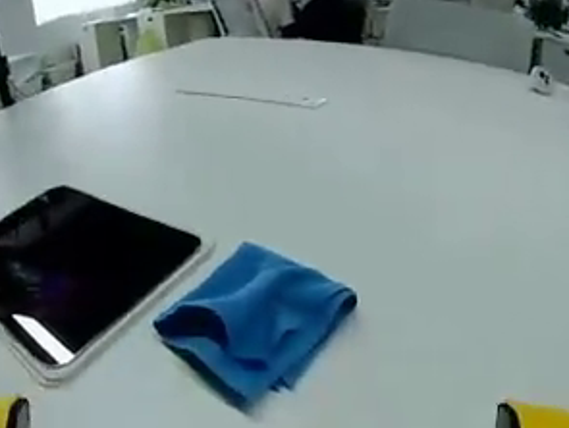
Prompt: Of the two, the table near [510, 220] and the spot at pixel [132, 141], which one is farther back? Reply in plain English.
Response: Comparing the table near [510, 220] with the spot at pixel [132, 141], the object at greater depth is the spot at pixel [132, 141].

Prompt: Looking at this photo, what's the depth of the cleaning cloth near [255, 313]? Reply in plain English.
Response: The estimated depth of the cleaning cloth near [255, 313] from the camera is 9.3 inches.

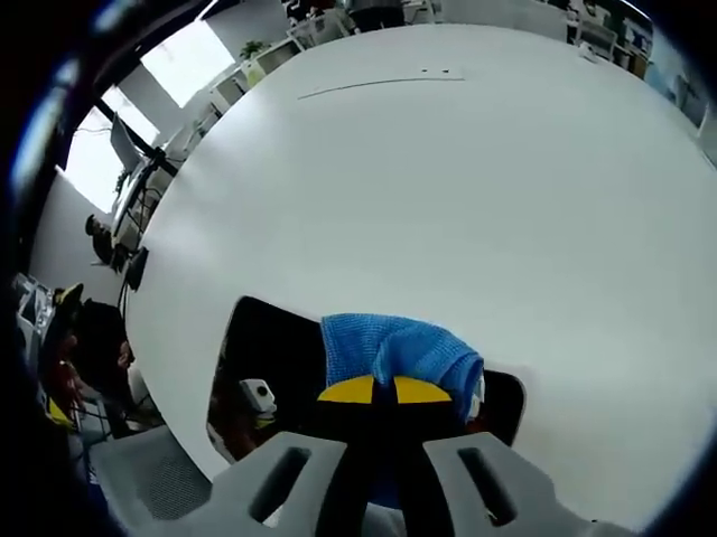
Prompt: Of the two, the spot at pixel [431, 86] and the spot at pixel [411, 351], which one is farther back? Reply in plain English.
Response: Comparing the spot at pixel [431, 86] with the spot at pixel [411, 351], the object at greater depth is the spot at pixel [431, 86].

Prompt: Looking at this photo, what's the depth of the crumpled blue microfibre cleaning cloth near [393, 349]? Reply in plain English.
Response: The estimated depth of the crumpled blue microfibre cleaning cloth near [393, 349] from the camera is 4.4 inches.

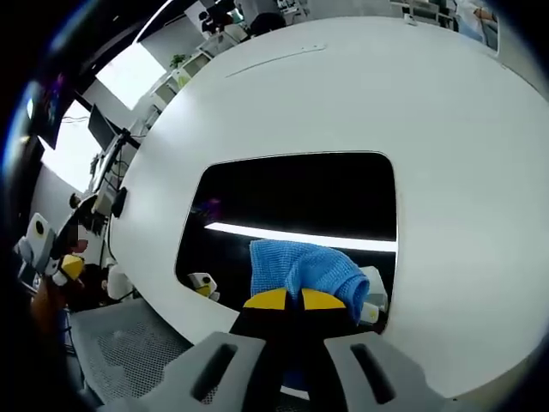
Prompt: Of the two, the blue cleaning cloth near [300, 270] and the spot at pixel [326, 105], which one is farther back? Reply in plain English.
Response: Comparing the blue cleaning cloth near [300, 270] with the spot at pixel [326, 105], the object at greater depth is the spot at pixel [326, 105].

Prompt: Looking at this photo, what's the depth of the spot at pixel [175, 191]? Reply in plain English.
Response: The estimated depth of the spot at pixel [175, 191] from the camera is 10.2 inches.

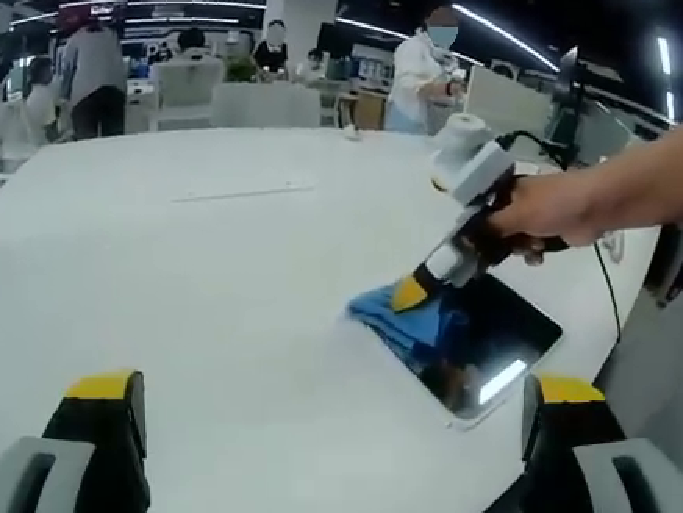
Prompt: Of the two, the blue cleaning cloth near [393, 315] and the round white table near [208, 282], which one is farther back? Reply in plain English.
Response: Comparing the blue cleaning cloth near [393, 315] with the round white table near [208, 282], the object at greater depth is the round white table.

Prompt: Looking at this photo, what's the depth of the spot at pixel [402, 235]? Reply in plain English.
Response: The estimated depth of the spot at pixel [402, 235] from the camera is 25.0 inches.

